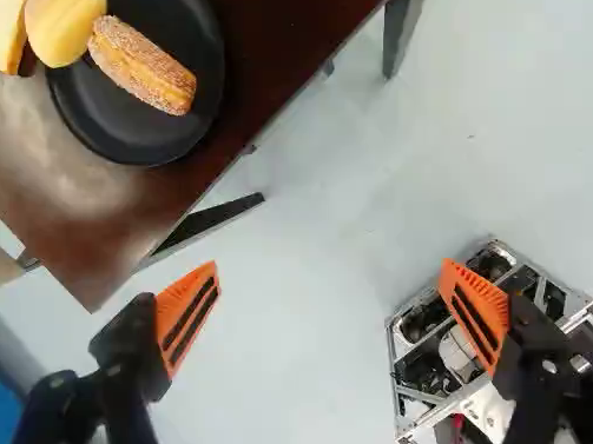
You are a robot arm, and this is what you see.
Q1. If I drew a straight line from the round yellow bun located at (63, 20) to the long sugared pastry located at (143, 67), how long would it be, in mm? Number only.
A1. 118

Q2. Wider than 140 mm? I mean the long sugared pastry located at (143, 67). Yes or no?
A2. No.

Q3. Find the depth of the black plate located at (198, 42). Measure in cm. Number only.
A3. 34.4

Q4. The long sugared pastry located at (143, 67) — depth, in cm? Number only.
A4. 31.0

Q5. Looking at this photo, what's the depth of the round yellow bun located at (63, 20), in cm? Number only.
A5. 31.4

